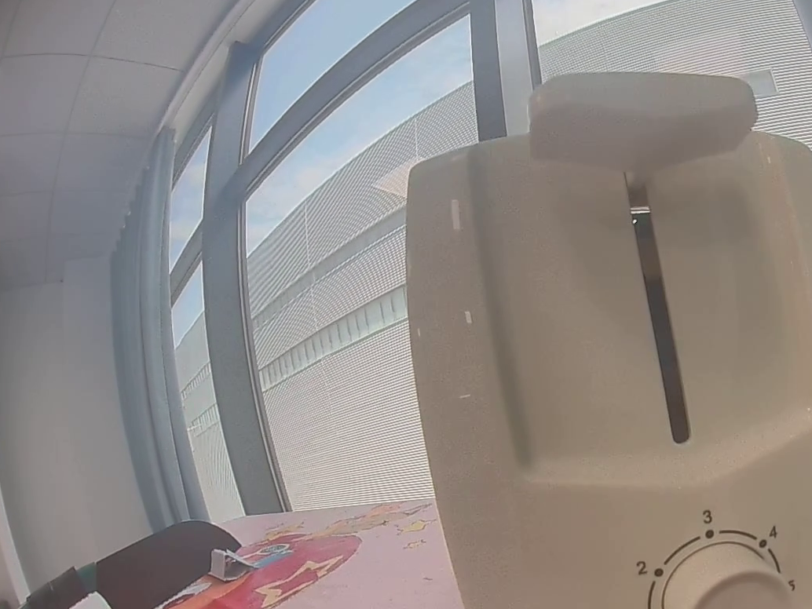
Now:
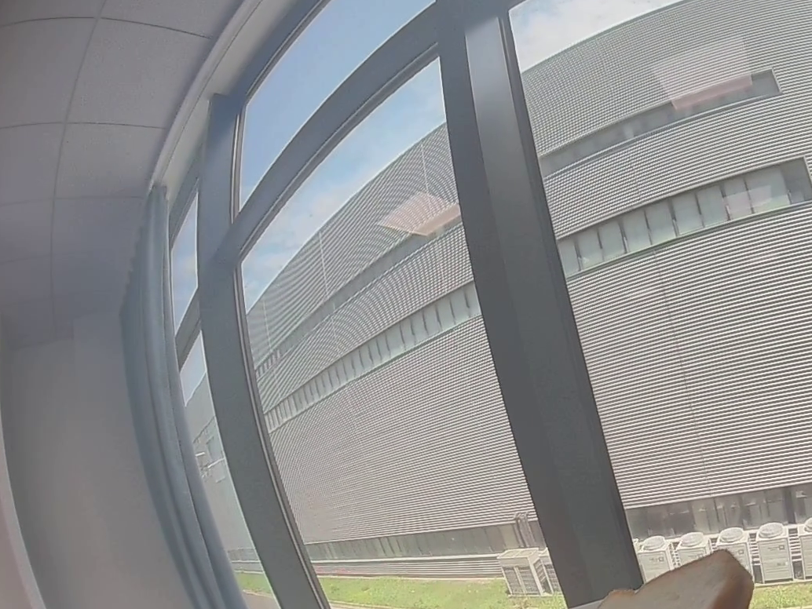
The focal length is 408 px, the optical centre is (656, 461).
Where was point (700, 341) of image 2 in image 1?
hidden
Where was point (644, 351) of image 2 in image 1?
hidden
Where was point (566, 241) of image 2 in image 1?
hidden
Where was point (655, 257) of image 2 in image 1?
hidden
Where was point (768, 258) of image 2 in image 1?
hidden
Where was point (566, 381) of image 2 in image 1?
hidden
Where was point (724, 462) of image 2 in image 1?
hidden
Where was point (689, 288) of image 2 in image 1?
hidden
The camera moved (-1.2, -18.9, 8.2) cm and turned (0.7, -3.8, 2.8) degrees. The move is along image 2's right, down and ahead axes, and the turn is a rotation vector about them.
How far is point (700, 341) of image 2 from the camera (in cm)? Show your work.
Match in image 1: hidden, so can't triangulate
Estimated depth ≈ 64.3 cm
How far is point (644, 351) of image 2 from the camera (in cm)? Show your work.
Match in image 1: hidden, so can't triangulate
Estimated depth ≈ 67.6 cm
